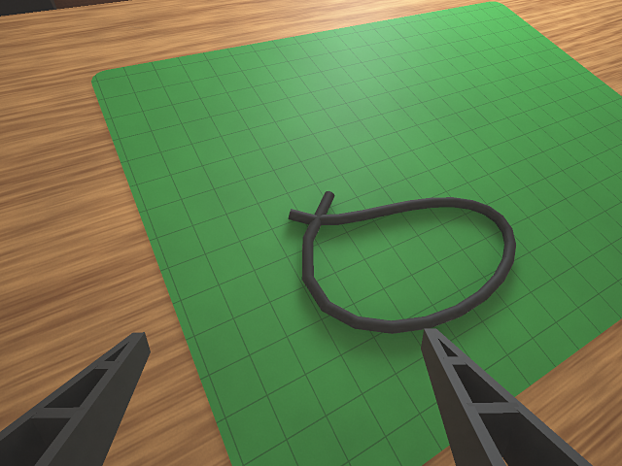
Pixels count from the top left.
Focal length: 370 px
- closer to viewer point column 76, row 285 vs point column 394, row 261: Point column 76, row 285.
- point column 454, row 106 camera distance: 29 centimetres.
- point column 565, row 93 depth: 33 centimetres.
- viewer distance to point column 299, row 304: 19 centimetres.
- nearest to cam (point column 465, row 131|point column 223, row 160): Point column 223, row 160.
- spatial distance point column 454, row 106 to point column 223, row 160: 19 centimetres.
